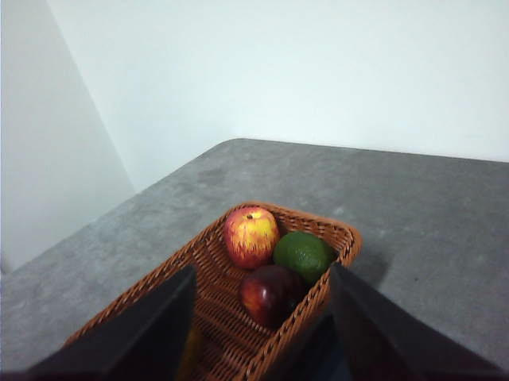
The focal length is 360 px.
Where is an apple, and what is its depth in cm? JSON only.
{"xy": [251, 232], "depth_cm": 42.1}
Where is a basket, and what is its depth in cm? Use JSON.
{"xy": [241, 349], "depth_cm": 35.7}
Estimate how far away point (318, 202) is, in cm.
57.4
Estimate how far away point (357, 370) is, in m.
0.10
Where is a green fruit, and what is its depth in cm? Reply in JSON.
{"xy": [301, 252], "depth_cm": 38.2}
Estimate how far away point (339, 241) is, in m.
0.40
